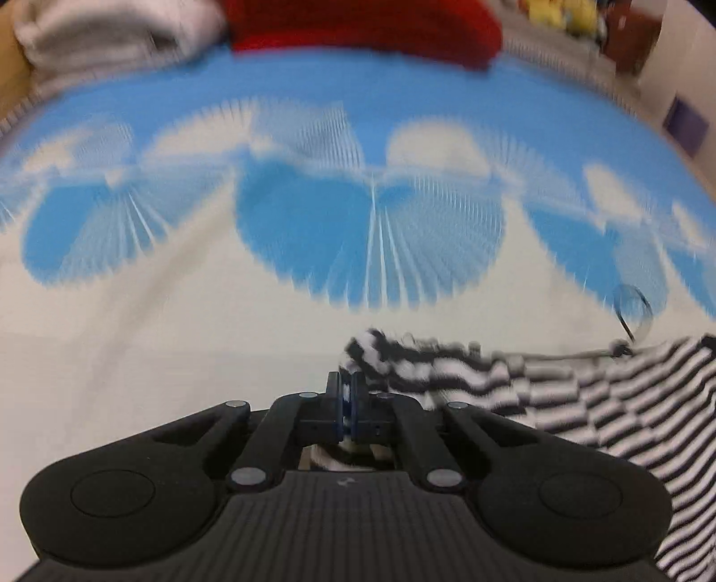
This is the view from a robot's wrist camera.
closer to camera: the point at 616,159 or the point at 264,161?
the point at 264,161
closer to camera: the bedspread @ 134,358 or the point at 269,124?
the bedspread @ 134,358
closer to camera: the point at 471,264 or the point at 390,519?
the point at 390,519
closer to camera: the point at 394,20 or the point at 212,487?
the point at 212,487
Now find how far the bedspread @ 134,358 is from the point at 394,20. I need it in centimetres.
about 67.8 centimeters
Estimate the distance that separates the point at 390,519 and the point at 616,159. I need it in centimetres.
about 69.4 centimeters
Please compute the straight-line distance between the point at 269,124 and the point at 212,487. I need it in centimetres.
about 37.8 centimeters
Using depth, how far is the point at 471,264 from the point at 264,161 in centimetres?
about 21.4 centimeters
